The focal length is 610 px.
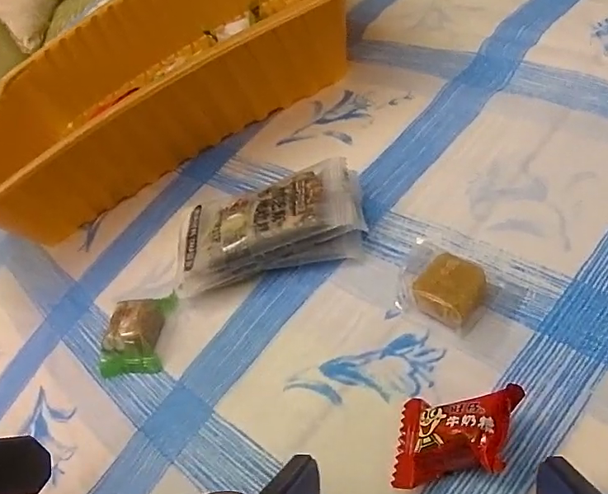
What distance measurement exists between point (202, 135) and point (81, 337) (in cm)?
12.9

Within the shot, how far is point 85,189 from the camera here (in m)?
0.34

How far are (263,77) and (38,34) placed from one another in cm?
109.0

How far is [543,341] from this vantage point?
0.625 ft

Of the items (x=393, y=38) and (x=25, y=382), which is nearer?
(x=25, y=382)

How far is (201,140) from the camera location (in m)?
0.35

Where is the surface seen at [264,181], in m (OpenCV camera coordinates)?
(-0.021, -0.034, 0.314)

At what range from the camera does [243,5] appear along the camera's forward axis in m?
0.46

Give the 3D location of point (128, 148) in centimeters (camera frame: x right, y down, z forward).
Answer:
(-9.8, -5.6, 33.1)

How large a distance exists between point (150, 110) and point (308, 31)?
0.09 m

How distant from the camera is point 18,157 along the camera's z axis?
0.41m

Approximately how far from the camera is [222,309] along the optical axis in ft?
0.87

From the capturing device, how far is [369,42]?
0.36m

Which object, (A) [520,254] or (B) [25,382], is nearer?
(A) [520,254]

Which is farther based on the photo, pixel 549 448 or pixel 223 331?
pixel 223 331

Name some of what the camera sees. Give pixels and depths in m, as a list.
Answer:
- flat packet (272, 230): 0.251 m
- small packet (136, 333): 0.260 m
- cube sweet (447, 285): 0.208 m
- wrapped candy (455, 434): 0.166 m
- tray (165, 98): 0.312 m

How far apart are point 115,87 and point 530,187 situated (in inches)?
14.17

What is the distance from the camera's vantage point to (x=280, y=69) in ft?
1.07
